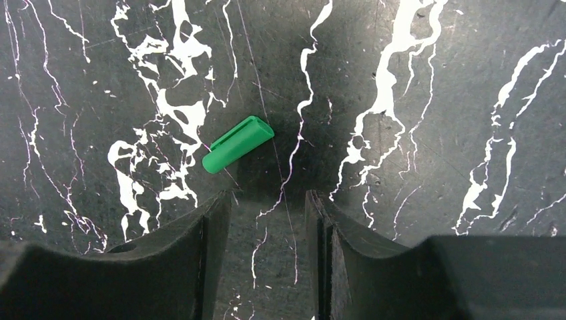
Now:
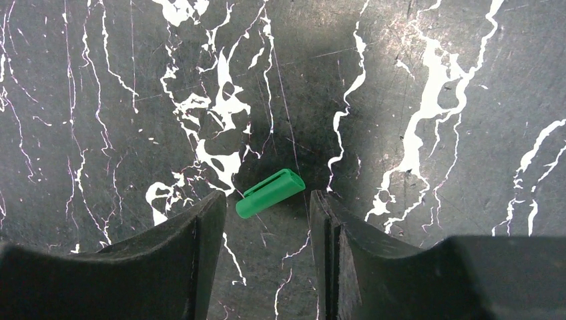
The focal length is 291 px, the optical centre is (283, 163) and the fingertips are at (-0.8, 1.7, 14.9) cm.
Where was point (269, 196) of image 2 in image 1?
[237, 147]
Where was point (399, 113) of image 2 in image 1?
[370, 47]
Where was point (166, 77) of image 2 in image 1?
[117, 18]
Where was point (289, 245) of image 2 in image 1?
[262, 202]
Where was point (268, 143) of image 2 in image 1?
[233, 89]
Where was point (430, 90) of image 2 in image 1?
[402, 18]
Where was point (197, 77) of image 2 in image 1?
[150, 16]
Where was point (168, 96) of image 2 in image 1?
[121, 41]
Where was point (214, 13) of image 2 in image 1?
out of view
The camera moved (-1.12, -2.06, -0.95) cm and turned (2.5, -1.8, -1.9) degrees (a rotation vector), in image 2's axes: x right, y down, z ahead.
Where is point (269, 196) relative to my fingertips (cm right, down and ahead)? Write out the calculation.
Same point in image 1: (237, 147)
Lens distortion: small
With the camera's turn undone = (237, 147) rotated by (-2.5, 1.8, 1.9) degrees = (247, 158)
Shift in y = 158 - 196 = -38 px
Pixels from centre = 158 - 163 = -5 px
Depth = (focal length * move down - pixels from centre * move ahead) / shift = (291 * (-2.06) - (-5) * (-0.95)) / (-38) = (-599.46 - 4.75) / (-38) = -604.21 / (-38) = 15.9 cm
Right of the camera = (x - centre x) * depth / focal length = (269 - 283) * 15.9 / 291 = -0.8 cm
Down from the camera = (y - centre y) * depth / focal length = (196 - 163) * 15.9 / 291 = 1.8 cm
From the fingertips = (right, down, depth) - fingertips = (-0.8, 1.8, 15.9) - (-0.8, 1.7, 14.9) = (0.0, 0.1, 1.0) cm
Would the fingertips close on that exact spot? maybe
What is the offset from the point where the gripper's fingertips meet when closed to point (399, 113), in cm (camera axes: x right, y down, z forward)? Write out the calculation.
Same point in image 1: (370, 47)
Lens distortion: small
With the camera's turn undone = (370, 47) rotated by (-2.5, 1.8, 1.9) degrees = (382, 63)
Shift in y = 63 - 113 = -50 px
Pixels from centre = 63 - 163 = -100 px
Depth = (focal length * move down - pixels from centre * move ahead) / shift = (291 * (-2.06) - (-100) * (-0.95)) / (-50) = (-599.46 - 95) / (-50) = -694.46 / (-50) = 13.9 cm
Right of the camera = (x - centre x) * depth / focal length = (399 - 283) * 13.9 / 291 = 5.5 cm
Down from the camera = (y - centre y) * depth / focal length = (113 - 163) * 13.9 / 291 = -2.4 cm
From the fingertips = (right, down, depth) - fingertips = (5.5, -2.4, 13.9) - (-0.8, 1.7, 14.9) = (6.3, -4.1, -1.0) cm
Would the fingertips close on that exact spot? no
